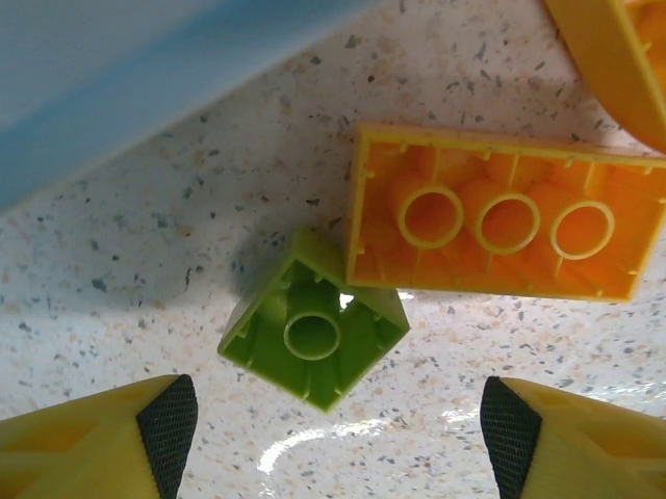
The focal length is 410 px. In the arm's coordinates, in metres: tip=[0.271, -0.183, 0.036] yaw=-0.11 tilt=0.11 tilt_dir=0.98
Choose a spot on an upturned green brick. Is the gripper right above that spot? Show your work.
Upturned green brick: pixel (312, 348)
Going straight down, the gripper lands at: (337, 386)
Gap right in the image: about -0.005 m
Gap up in the image: about 0.010 m
Image right, in the arm's axes = (cos(yaw), sin(yaw)) = (cos(-0.11), sin(-0.11)) = (0.994, -0.110)
Image up, in the arm's axes = (-sin(yaw), cos(yaw)) = (0.110, 0.994)
Move = gap right * image right + gap up * image up = -0.005 * (0.994, -0.110) + 0.010 * (0.110, 0.994) = (-0.004, 0.010) m
Target = tip + move = (0.271, -0.183) + (-0.004, 0.010) = (0.267, -0.173) m
Distance to move = sqrt((-0.004)^2 + 0.010^2) = 0.011 m
Lined up (within 0.02 m)? 0.011 < 0.02, so yes
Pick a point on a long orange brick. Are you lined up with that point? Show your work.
Long orange brick: pixel (508, 224)
Going straight down, the gripper lands at: (337, 386)
Gap right in the image: about 0.037 m
Gap up in the image: about 0.039 m
Image right, in the arm's axes = (cos(yaw), sin(yaw)) = (cos(-0.11), sin(-0.11)) = (0.994, -0.110)
Image up, in the arm's axes = (-sin(yaw), cos(yaw)) = (0.110, 0.994)
Move = gap right * image right + gap up * image up = 0.037 * (0.994, -0.110) + 0.039 * (0.110, 0.994) = (0.041, 0.035) m
Target = tip + move = (0.271, -0.183) + (0.041, 0.035) = (0.312, -0.148) m
Distance to move = sqrt(0.041^2 + 0.035^2) = 0.054 m
Lined up (within 0.02 m)? 0.054 >= 0.02, so no
